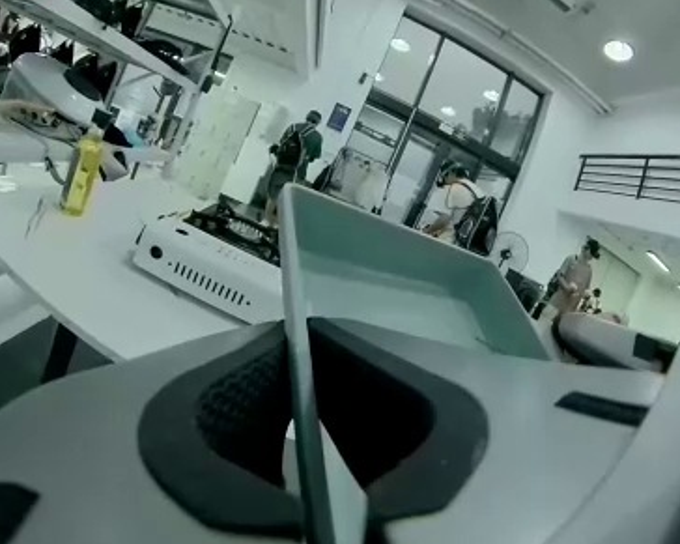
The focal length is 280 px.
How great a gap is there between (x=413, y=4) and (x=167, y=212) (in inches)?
209.99

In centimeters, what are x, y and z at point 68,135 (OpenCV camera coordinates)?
(-89.4, -38.9, 59.6)

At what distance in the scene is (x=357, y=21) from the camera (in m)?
3.356

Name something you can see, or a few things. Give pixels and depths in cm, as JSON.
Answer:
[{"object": "stove", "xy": [210, 243], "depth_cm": 44.2}]

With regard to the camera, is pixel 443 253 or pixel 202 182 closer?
pixel 443 253

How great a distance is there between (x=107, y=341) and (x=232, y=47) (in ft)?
15.588

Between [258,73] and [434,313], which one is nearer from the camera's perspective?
[434,313]

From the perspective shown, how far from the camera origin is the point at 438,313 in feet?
0.683

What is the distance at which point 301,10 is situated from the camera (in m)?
1.775

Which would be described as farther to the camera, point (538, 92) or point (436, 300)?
point (538, 92)

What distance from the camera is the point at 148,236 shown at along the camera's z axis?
0.372 m

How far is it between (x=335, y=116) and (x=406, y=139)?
4.358ft

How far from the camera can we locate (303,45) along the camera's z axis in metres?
2.500

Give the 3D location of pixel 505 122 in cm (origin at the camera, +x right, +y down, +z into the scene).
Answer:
(324.6, -258.7, 455.4)

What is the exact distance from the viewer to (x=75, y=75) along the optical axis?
55.7 centimetres

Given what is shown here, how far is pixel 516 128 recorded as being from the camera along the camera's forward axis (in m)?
4.619

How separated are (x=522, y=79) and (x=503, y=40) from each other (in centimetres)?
93.6

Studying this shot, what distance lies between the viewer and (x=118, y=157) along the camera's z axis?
828mm
